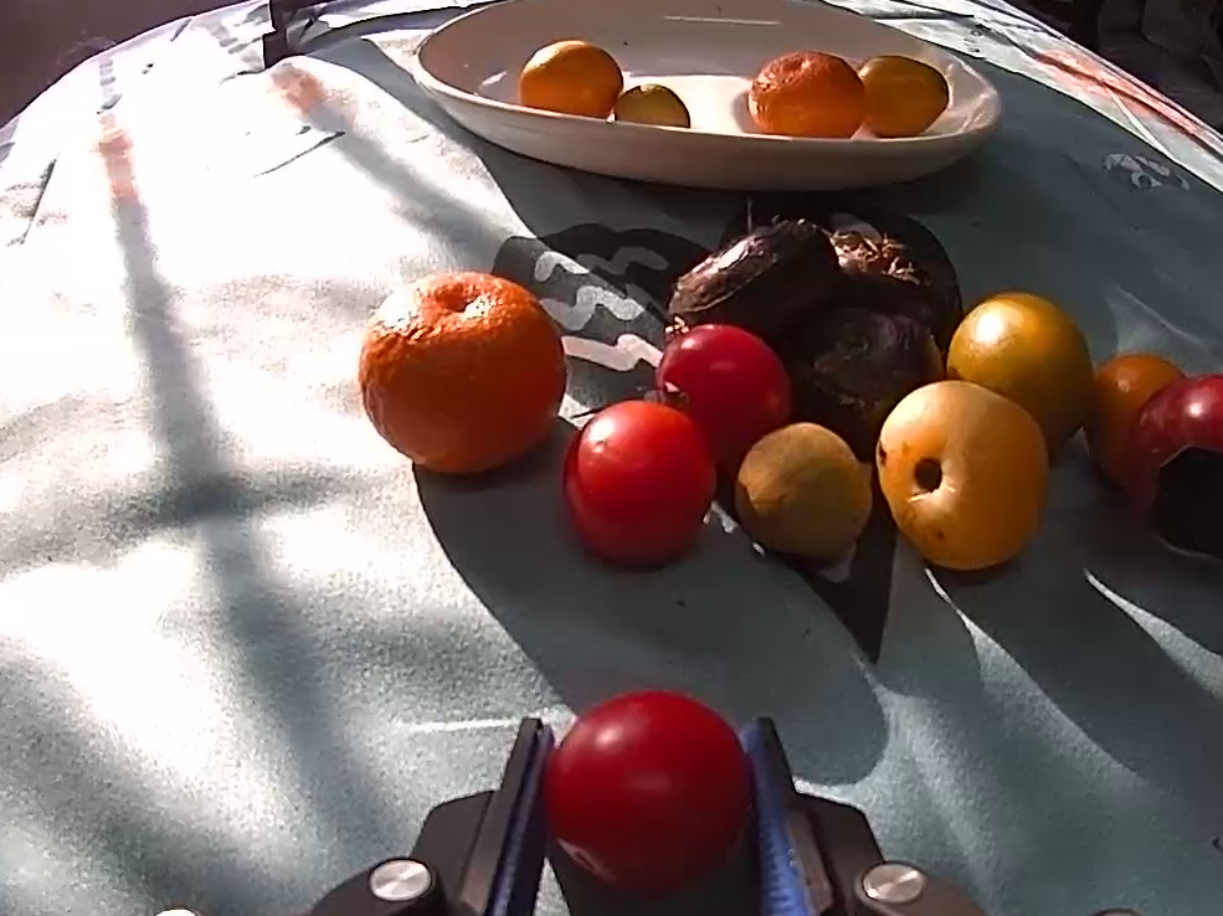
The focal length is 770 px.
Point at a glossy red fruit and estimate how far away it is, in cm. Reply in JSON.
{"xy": [646, 785], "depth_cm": 10.1}
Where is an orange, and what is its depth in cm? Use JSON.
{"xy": [460, 359], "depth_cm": 14.5}
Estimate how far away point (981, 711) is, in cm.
13.3
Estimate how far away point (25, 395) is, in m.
0.181
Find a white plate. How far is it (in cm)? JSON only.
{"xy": [694, 39], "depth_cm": 35.3}
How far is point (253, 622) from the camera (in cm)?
14.2
